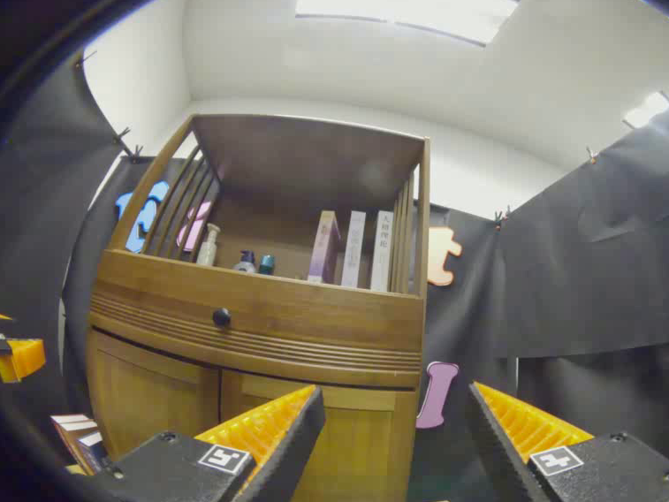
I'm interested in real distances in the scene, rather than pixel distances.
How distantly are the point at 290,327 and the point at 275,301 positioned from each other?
0.05 metres

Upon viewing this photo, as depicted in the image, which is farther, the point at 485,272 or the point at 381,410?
the point at 485,272

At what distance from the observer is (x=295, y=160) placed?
0.73 m

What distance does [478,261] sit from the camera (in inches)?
40.92

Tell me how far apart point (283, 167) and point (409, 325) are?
600mm

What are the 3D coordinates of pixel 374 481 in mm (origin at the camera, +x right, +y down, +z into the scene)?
(33, 379, 283)

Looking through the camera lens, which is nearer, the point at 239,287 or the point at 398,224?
the point at 239,287

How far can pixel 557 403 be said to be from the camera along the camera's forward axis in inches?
19.98

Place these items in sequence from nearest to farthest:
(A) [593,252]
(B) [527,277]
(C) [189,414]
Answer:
(C) [189,414], (A) [593,252], (B) [527,277]

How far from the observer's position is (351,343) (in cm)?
37.2

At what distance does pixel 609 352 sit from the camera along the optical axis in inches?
16.89

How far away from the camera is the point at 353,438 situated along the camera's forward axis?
0.32m

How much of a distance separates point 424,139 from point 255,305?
0.53 meters

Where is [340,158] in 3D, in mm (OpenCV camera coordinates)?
(7, -270, 701)

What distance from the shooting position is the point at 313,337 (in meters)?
0.38

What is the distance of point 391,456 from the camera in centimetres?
30.0

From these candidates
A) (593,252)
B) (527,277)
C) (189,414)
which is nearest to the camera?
(189,414)

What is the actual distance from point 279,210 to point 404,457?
80.0 cm

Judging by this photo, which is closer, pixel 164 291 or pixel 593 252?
pixel 164 291

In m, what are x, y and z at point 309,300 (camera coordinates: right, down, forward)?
(-0.036, 0.078, 0.395)

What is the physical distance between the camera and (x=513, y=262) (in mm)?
947

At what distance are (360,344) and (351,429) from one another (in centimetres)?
14.4

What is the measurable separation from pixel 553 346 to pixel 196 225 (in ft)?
3.85
